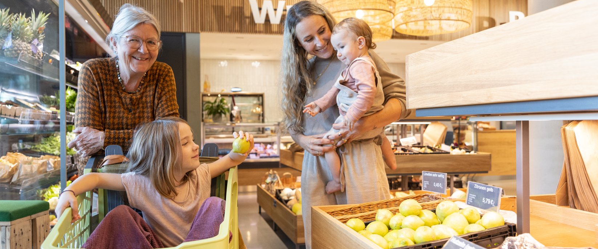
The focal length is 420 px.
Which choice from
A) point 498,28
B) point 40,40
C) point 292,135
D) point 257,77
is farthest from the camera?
point 257,77

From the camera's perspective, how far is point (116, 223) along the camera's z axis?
54.2 inches

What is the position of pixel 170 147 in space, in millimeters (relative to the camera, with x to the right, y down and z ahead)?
(-497, 88, 1596)

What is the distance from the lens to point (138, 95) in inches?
71.6

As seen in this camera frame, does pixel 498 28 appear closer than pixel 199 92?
Yes

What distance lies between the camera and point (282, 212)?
12.5ft

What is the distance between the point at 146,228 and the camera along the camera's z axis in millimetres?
1492

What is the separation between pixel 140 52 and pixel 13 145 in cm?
158

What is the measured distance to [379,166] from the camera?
1.82 meters

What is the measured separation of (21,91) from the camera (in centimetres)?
269

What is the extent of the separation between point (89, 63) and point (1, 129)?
1.16m

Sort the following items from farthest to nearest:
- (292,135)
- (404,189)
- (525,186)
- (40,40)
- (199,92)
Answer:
(199,92)
(404,189)
(40,40)
(292,135)
(525,186)

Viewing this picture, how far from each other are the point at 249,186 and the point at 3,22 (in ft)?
16.9

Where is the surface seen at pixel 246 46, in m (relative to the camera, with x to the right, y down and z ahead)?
(-1.09, -1.63, 8.66)

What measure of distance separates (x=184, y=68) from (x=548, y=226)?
6387 millimetres

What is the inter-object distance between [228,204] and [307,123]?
2.42 feet

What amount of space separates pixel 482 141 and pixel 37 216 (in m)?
7.44

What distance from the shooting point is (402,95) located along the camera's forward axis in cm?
186

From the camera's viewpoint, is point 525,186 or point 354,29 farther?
point 354,29

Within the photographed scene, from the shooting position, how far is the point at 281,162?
5044mm

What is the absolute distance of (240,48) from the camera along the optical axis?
29.4 feet

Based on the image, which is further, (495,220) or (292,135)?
(292,135)

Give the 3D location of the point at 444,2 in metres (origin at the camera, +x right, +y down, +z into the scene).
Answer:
(1.78, -1.50, 5.17)
